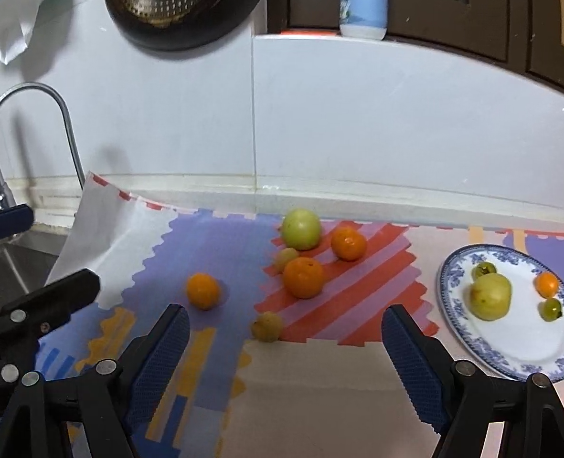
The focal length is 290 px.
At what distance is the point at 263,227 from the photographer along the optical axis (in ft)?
1.263

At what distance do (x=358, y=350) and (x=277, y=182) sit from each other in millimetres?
241

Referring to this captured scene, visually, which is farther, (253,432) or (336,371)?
(336,371)

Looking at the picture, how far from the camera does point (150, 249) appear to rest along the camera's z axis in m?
0.350

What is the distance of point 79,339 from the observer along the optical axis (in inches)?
8.88

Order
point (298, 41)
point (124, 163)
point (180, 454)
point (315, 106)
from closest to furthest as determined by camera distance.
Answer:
1. point (180, 454)
2. point (298, 41)
3. point (315, 106)
4. point (124, 163)

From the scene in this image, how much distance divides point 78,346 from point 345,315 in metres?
0.264

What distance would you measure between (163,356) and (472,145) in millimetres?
401

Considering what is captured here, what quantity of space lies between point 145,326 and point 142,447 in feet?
0.399

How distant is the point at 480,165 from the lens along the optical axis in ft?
1.082

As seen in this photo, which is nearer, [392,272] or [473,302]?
[473,302]

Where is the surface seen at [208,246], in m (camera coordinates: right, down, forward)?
(-0.091, 0.022, 0.356)

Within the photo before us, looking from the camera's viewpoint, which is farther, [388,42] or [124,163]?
[124,163]

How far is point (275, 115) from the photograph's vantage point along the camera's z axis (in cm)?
34.0

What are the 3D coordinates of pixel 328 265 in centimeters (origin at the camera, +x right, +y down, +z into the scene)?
(5.3, 4.1, 32.8)

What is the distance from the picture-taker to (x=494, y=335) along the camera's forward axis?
223 millimetres

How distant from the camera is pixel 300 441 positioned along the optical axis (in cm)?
16.6

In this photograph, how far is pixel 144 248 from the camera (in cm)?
35.2

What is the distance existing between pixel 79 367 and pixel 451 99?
49.3 centimetres

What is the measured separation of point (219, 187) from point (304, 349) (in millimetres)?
252

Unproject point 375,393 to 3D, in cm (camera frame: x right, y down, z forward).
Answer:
(7.3, 12.9, 19.7)

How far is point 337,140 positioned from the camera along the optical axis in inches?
13.66

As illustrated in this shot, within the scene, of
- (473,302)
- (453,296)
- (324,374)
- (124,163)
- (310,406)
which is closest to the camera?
(310,406)
